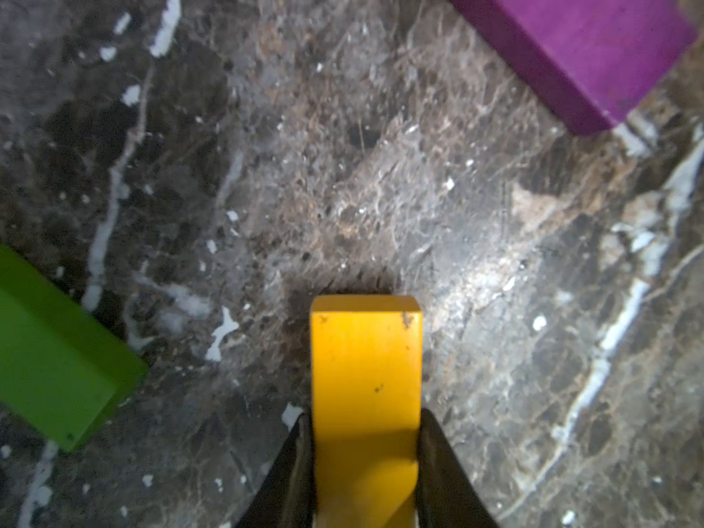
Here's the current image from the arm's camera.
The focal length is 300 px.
### depth of the point at column 213, row 185
Answer in a sentence.
The point at column 213, row 185 is at a depth of 9.6 cm.

### I'm wondering how far the point at column 407, row 354 is from the point at column 398, row 501. Answer in a sentence.
The point at column 407, row 354 lies at a distance from the point at column 398, row 501 of about 4.2 cm.

### Using depth, how far is the point at column 24, row 343 from the point at column 147, row 66? Answer in a sentence.
The real-world distance between the point at column 24, row 343 and the point at column 147, row 66 is approximately 8.7 cm.

### Depth of the point at column 147, row 66 from the viewer? Answer in a sentence.
Relative to the camera, the point at column 147, row 66 sits at a depth of 9.1 cm.

### How much distance lies between the point at column 94, row 162 and the point at column 213, row 185, point to point? Answer in a sentence.
Taking depth into account, the point at column 94, row 162 and the point at column 213, row 185 are 3.9 cm apart.

### What's the camera depth reading for the point at column 398, row 501? Answer in a sentence.
The camera sees the point at column 398, row 501 at a depth of 8.5 cm.

